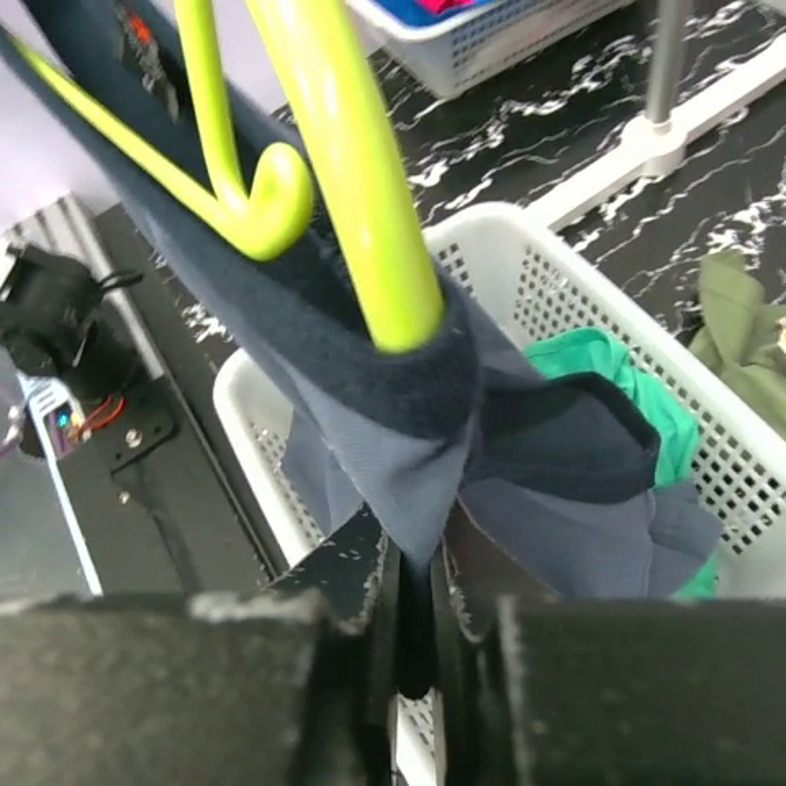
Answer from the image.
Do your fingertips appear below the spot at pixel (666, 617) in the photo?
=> No.
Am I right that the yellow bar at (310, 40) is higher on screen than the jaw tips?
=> Yes.
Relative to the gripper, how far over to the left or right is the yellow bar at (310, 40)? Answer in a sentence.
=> With respect to the gripper tips, the lateral displacement of the yellow bar at (310, 40) is 1.1 centimetres to the left.
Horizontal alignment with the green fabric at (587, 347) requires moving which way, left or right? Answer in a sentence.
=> In the photo, the green fabric at (587, 347) is found to the right of the gripper.
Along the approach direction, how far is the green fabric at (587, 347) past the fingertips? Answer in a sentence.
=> The forward distance from the fingertips along the gripper's pointing direction to the green fabric at (587, 347) is 23.3 centimetres.
